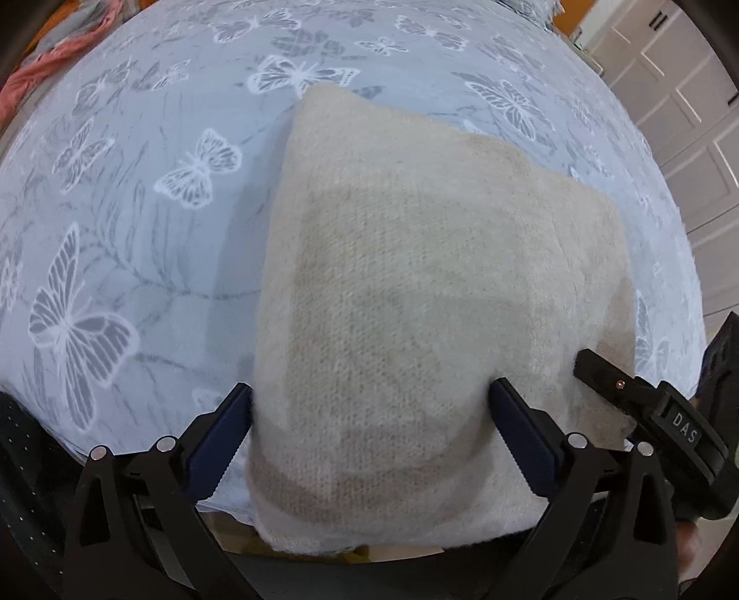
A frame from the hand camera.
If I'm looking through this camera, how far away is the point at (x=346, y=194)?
The point at (x=346, y=194) lies at roughly 0.113 m from the camera.
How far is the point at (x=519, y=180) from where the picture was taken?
Relative to the camera, the point at (x=519, y=180) sits at a depth of 0.152 m.
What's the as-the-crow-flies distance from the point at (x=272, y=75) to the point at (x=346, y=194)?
The real-world distance between the point at (x=272, y=75) and the point at (x=346, y=194) is approximately 0.232 m.
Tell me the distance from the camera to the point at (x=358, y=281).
The picture puts the point at (x=358, y=281) at a depth of 0.103 m.
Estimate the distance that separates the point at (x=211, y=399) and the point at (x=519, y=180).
The actual distance between the point at (x=211, y=399) and the point at (x=519, y=180) is close to 0.233 m.
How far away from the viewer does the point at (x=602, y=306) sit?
The estimated depth of the point at (x=602, y=306) from the camera is 0.151 m.
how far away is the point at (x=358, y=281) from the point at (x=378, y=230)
Straight-line distance, the point at (x=378, y=230) to the point at (x=358, y=281): 0.023 m.
